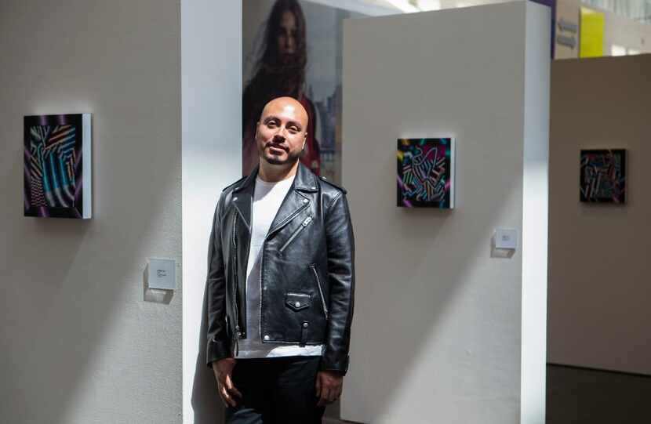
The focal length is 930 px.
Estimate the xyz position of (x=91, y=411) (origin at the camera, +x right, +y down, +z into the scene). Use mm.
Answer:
(-1101, 937, 4371)

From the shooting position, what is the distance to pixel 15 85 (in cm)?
460

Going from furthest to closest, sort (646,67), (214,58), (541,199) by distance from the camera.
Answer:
(646,67) > (541,199) > (214,58)

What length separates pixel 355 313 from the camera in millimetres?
7539

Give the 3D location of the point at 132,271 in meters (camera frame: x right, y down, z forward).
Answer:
(-0.86, 0.27, 4.18)

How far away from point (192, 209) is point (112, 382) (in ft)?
3.06

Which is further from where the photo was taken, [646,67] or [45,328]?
[646,67]

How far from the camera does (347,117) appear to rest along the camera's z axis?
24.4 feet

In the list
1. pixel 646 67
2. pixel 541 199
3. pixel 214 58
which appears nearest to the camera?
pixel 214 58

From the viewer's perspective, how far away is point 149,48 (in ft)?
13.2

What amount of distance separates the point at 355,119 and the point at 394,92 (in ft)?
1.37

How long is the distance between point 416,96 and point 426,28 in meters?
0.51

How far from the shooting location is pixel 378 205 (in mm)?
7301

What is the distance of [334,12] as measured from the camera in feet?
35.9

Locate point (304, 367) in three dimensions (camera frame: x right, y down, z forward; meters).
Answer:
(-0.08, 0.63, 3.74)

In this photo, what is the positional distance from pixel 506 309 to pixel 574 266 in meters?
3.44

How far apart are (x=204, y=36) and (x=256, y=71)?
6.24 m

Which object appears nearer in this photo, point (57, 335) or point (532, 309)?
point (57, 335)

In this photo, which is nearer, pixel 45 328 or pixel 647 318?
pixel 45 328

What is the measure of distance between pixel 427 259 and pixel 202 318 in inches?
132

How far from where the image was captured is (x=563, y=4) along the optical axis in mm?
14359

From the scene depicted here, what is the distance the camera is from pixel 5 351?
15.5 feet

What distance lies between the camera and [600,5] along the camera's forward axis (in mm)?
15438
